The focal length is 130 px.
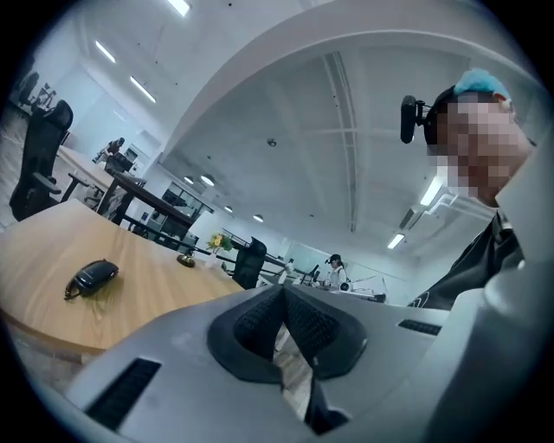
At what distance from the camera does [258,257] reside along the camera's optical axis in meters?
1.449

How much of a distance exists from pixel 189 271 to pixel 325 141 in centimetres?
281.8

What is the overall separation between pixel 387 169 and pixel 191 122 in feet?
11.506

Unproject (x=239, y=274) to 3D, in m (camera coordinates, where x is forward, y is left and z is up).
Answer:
(1.223, 0.408, -0.547)

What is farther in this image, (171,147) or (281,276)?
(171,147)

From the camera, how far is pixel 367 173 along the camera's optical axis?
235.6 centimetres

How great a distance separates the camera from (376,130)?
151.9cm

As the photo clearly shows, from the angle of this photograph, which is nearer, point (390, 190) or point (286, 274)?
point (286, 274)

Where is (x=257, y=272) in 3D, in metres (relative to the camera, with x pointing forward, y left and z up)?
(1.433, 0.260, -0.598)

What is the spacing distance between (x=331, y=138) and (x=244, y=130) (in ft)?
6.651

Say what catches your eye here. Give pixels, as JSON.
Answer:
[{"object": "telephone", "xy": [91, 279]}]

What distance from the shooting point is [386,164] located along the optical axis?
1.959 metres

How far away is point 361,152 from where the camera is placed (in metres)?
2.026

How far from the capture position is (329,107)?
1652 millimetres

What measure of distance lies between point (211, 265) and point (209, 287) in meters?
0.329

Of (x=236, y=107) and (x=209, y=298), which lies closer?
(x=209, y=298)

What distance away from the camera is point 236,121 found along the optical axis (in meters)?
2.574

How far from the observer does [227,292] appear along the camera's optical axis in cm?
69.6
